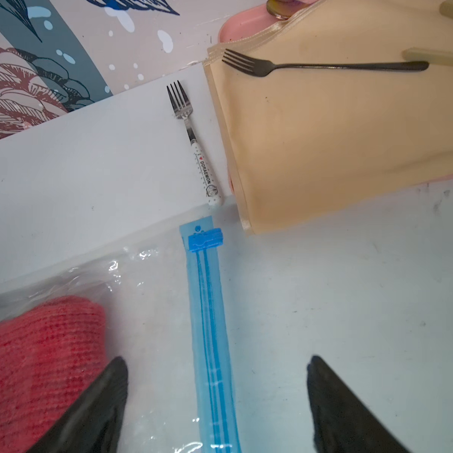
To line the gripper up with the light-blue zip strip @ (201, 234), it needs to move 0.011 metres to the left.
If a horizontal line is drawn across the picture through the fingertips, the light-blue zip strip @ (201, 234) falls above it.
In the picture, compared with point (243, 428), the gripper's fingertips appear higher.
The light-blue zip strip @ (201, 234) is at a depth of 0.224 metres.
